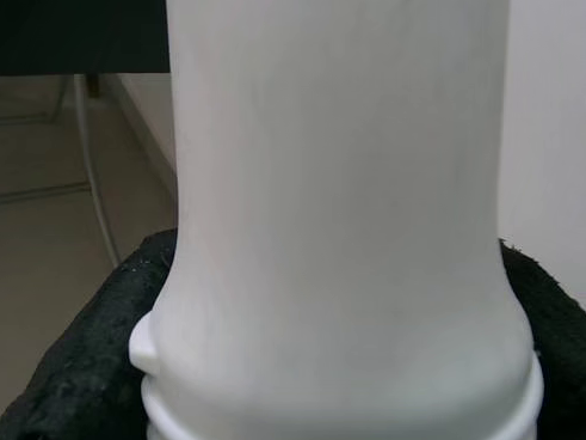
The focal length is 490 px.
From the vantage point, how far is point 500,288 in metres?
0.062

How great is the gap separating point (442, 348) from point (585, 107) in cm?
47.4

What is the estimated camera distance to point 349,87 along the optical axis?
2.17 inches

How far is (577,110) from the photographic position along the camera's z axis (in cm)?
44.8

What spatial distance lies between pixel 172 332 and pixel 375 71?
0.039 meters

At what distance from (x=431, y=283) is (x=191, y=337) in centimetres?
2.9

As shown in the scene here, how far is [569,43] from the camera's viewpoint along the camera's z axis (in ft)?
1.447

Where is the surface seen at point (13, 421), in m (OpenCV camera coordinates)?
(-0.031, 0.022, 0.054)

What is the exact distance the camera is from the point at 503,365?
5.8cm

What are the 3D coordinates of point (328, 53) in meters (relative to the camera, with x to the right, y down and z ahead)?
(0.004, -0.019, 0.054)

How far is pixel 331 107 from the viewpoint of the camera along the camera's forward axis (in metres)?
0.055

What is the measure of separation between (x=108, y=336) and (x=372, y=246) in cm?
3.5

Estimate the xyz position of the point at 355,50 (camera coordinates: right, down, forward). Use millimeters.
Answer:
(7, -19, 54)

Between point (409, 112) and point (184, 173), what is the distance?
0.029 m

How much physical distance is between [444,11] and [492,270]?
32 mm

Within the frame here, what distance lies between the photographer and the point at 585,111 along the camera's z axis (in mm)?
444

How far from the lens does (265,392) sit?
0.178 feet

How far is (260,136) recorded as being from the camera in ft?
0.186
